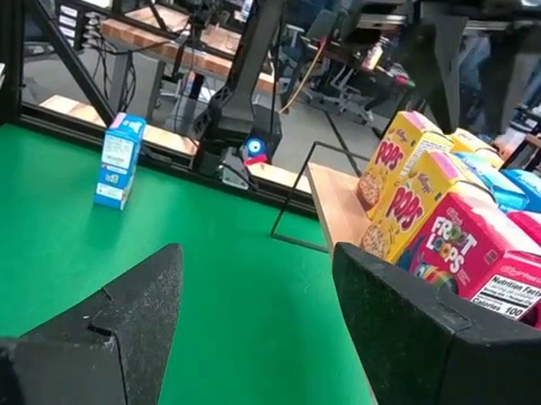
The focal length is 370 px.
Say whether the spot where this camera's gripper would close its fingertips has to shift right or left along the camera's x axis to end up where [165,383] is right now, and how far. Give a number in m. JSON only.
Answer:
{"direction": "left", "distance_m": 0.101}

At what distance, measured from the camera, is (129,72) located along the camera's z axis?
1.675 meters

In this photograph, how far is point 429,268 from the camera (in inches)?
10.60

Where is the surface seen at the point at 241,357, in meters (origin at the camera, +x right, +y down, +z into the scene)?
(-0.033, 0.172, 0.407)

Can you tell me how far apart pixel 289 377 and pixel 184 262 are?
7.69 inches

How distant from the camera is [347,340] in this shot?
497mm

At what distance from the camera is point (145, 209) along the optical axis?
550 millimetres

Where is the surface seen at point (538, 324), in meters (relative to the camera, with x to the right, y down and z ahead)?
(0.167, 0.077, 0.249)

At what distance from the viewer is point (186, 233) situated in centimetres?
54.2

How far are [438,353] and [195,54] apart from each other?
1.621 metres

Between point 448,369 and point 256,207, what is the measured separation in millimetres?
622

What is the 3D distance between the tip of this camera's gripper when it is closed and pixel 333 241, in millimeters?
296

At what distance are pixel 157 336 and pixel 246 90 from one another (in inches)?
21.92

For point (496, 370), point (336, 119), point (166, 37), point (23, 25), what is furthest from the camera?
point (336, 119)

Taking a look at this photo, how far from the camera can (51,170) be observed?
0.539 meters

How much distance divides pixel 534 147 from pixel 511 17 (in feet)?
13.249

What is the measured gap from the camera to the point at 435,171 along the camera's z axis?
31.6 cm

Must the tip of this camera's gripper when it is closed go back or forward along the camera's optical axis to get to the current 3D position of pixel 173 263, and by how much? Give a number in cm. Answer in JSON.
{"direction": "back", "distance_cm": 2.2}

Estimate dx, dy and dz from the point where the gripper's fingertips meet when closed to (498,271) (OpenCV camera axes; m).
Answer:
(0.130, 0.022, 0.112)

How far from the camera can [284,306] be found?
0.500 meters

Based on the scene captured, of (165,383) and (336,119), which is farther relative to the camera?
(336,119)

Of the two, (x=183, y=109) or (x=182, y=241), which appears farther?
(x=183, y=109)

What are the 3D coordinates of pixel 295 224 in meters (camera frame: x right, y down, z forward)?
(0.044, 0.040, 0.684)

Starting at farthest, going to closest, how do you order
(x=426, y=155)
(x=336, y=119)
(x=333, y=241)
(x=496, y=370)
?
(x=336, y=119), (x=333, y=241), (x=426, y=155), (x=496, y=370)

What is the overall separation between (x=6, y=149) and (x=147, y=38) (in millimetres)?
1168

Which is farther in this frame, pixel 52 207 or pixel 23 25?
pixel 23 25

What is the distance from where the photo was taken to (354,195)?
0.517 meters
